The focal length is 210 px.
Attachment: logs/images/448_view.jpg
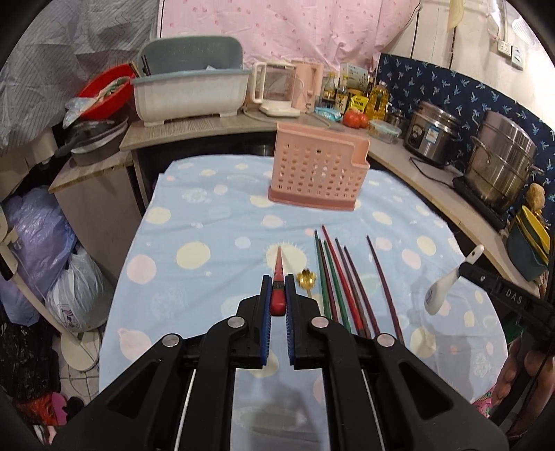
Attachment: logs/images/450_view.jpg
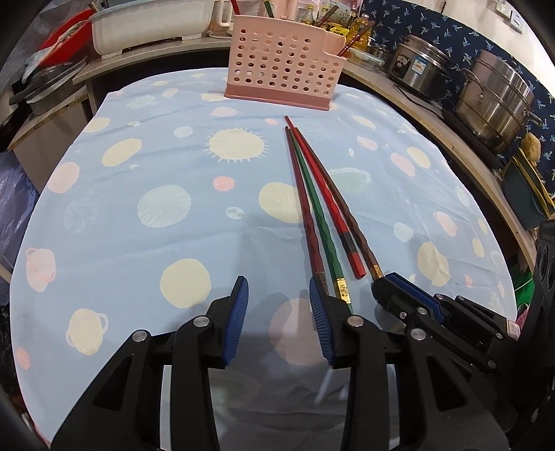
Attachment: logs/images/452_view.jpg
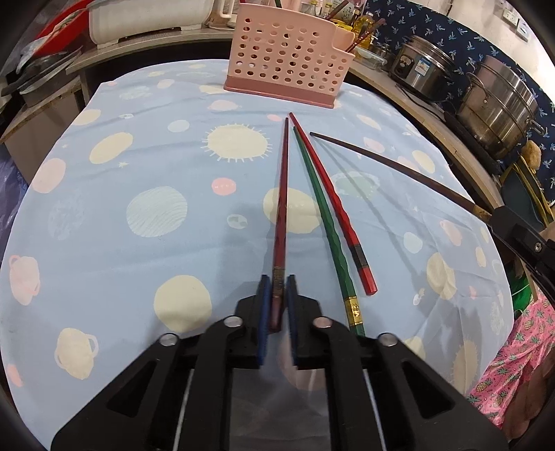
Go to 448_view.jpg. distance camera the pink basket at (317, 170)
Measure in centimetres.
37.3 centimetres
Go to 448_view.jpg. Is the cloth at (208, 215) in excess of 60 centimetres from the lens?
no
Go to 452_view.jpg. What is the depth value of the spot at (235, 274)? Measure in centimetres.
12.7 centimetres
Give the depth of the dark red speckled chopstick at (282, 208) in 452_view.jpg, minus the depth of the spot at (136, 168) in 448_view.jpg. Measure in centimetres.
-38.2 centimetres
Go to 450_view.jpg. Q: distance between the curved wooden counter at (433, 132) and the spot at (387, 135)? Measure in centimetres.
22.7 centimetres
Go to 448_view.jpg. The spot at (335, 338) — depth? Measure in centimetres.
6.3 centimetres
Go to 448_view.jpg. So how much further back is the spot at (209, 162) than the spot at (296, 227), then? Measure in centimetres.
14.7 centimetres
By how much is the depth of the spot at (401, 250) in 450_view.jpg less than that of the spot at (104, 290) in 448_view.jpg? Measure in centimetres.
48.3 centimetres
